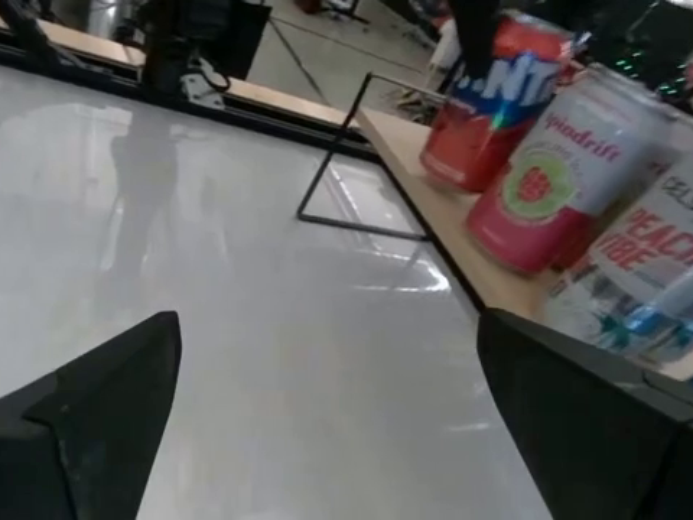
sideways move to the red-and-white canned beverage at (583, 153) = 16 centimeters right
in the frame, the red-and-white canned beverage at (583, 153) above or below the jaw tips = Above
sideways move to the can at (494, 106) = 13 centimeters right
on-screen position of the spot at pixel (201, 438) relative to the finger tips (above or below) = Below
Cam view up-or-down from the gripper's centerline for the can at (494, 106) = Up
